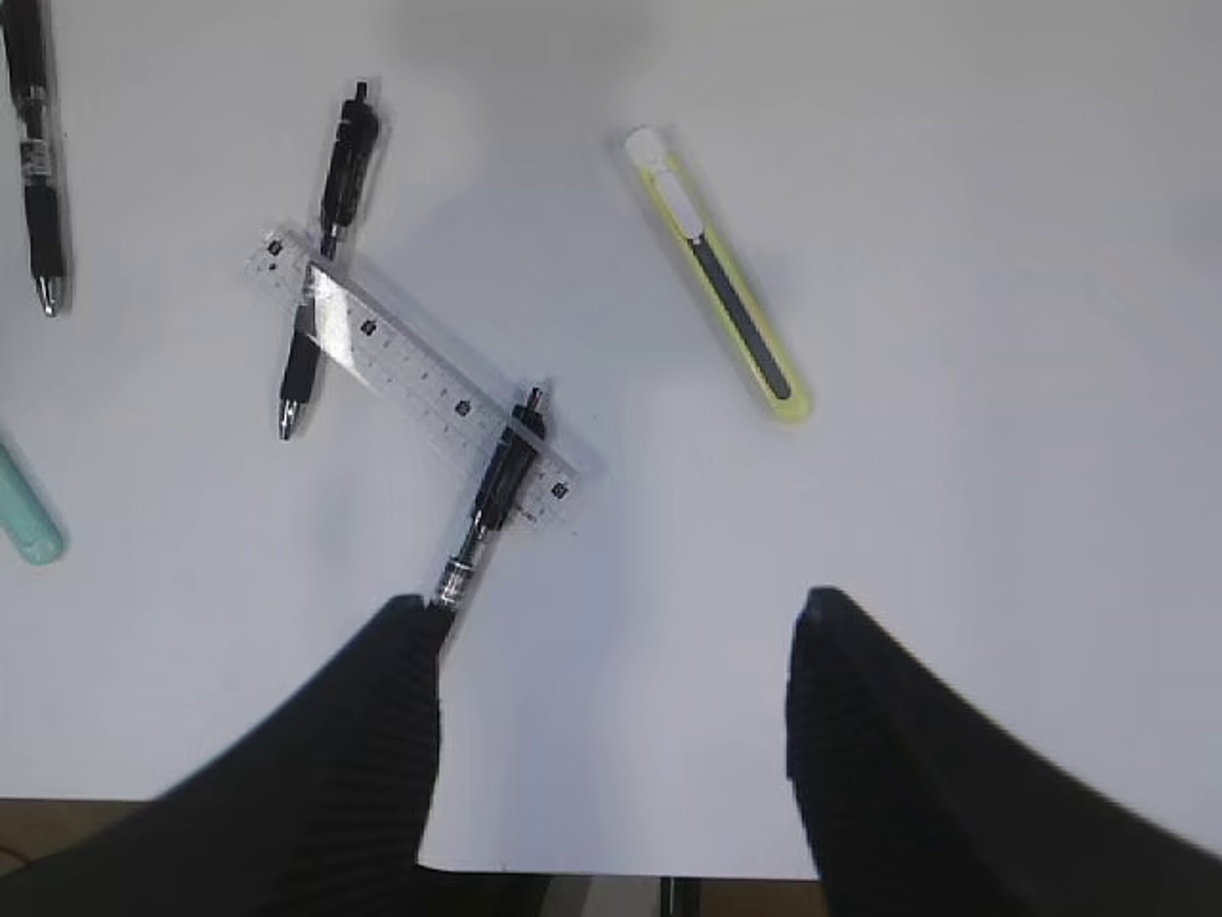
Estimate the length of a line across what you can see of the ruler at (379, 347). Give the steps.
True size ≈ 16.1 cm
Edges: (260, 245), (566, 507)
Size in the image = √((566 - 260)² + (507 - 245)²) = 403 px
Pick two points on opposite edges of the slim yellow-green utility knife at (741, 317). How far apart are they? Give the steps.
True size ≈ 12.8 cm
Edges: (636, 130), (799, 419)
Size in the image = √((799 - 636)² + (419 - 130)²) = 332 px
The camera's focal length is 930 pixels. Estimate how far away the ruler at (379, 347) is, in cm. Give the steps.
Distance from the camera = focal length × true size / size in the image = 930 × 16.1 / 403 = 37.2 cm
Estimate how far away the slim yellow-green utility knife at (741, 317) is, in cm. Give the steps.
Distance from the camera = focal length × true size / size in the image = 930 × 12.8 / 332 = 35.9 cm
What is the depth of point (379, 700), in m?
0.09
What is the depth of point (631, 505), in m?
0.37
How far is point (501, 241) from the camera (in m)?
0.38
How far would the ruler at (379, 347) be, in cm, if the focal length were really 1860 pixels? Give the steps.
Distance from the camera = focal length × true size / size in the image = 1860 × 16.1 / 403 = 74.3 cm
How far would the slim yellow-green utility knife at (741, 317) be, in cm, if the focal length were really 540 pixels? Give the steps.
Distance from the camera = focal length × true size / size in the image = 540 × 12.8 / 332 = 20.8 cm
